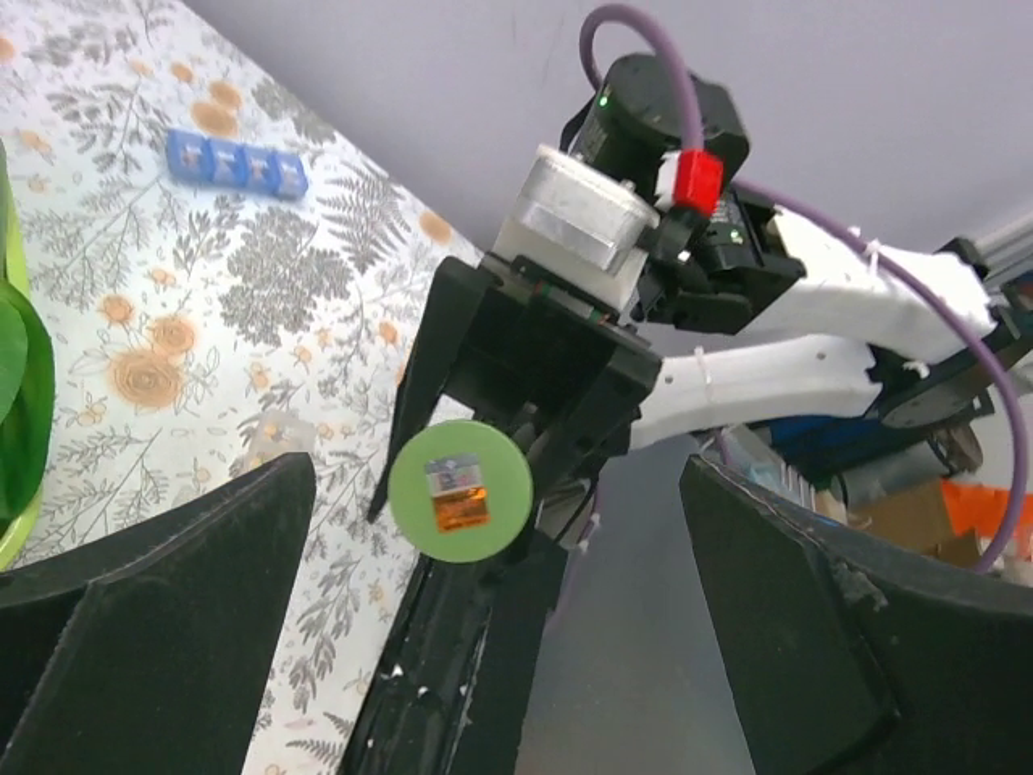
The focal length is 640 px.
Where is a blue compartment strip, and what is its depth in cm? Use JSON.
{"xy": [238, 163], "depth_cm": 53.9}
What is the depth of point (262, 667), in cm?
12.0
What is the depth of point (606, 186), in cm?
20.4
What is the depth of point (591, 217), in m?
0.205
